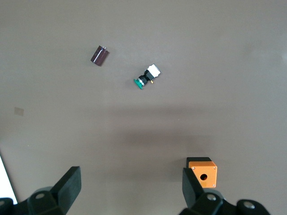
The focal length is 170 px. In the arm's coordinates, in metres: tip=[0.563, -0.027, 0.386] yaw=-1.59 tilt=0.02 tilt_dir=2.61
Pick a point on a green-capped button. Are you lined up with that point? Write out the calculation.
Green-capped button: pixel (145, 78)
Going straight down, the gripper lands at: (141, 110)
Error right in the image ≈ 0.015 m
Error up in the image ≈ 0.098 m
Image right, in the arm's axes = (cos(yaw), sin(yaw)) = (cos(-1.59), sin(-1.59)) = (-0.019, -1.000)
Image up, in the arm's axes = (-sin(yaw), cos(yaw)) = (1.000, -0.019)
Move = error right × image right + error up × image up = 0.015 × (-0.019, -1.000) + 0.098 × (1.000, -0.019) = (0.098, -0.017) m
Target = tip + move = (0.563, -0.027) + (0.098, -0.017) = (0.661, -0.044) m
Length of the move = √(0.098² + (-0.017)²) = 0.099 m
Lined up (within 0.02 m)? 0.099 ≥ 0.02, so no
